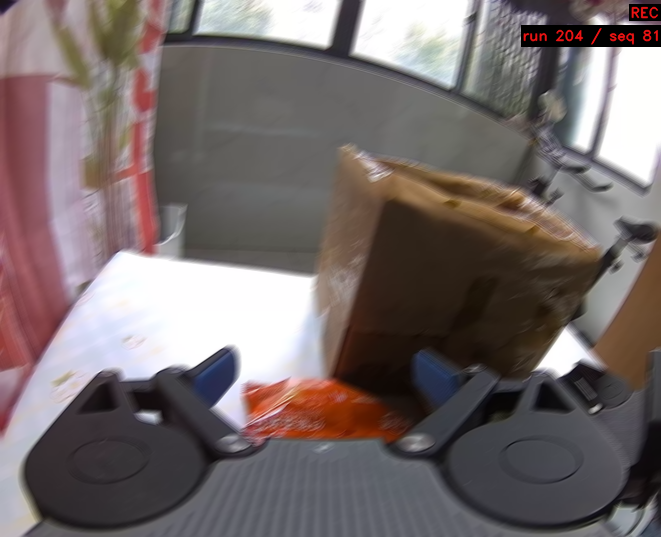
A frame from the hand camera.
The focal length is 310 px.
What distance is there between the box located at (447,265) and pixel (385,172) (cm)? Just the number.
8.7

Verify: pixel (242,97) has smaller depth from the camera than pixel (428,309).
no

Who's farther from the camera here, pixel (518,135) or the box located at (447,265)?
pixel (518,135)

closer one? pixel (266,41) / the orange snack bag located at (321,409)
orange snack bag located at (321,409)

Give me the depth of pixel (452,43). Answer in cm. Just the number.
126.4

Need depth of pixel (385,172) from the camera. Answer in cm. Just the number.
21.5

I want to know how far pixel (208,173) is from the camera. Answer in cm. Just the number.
128.2

